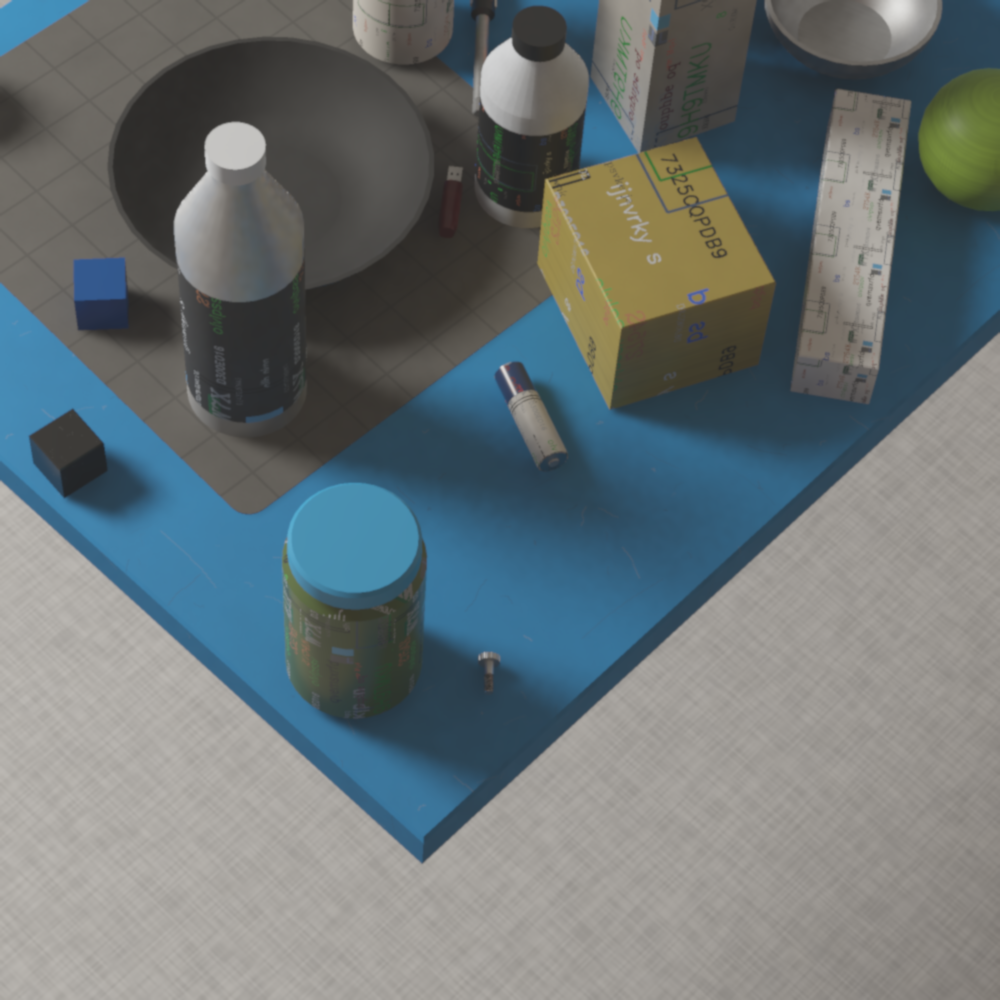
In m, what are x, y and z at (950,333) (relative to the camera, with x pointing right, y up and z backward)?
(0.261, 0.096, -1.658)

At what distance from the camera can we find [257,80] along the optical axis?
5.596ft

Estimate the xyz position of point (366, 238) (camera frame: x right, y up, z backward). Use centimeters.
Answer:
(-7.7, 15.1, -165.8)

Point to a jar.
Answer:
(354, 600)

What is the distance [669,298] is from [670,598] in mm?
163

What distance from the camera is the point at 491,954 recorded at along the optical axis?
2433 mm

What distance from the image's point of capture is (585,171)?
1.61m

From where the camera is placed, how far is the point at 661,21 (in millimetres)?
1617

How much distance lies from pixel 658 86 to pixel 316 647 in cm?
42.8

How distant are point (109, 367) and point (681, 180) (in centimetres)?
33.9

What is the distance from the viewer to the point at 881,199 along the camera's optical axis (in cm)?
166.1

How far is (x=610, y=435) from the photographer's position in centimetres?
160.9

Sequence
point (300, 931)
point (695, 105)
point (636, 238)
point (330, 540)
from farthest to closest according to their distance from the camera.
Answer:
point (300, 931) > point (695, 105) > point (636, 238) > point (330, 540)

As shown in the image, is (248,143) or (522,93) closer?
(248,143)

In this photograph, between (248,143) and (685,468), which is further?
(685,468)

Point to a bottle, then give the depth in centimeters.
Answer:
(242,290), 147.9 centimeters

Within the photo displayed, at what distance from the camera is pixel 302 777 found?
2.51m

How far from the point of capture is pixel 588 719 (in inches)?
100.65

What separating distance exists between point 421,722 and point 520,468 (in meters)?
0.17
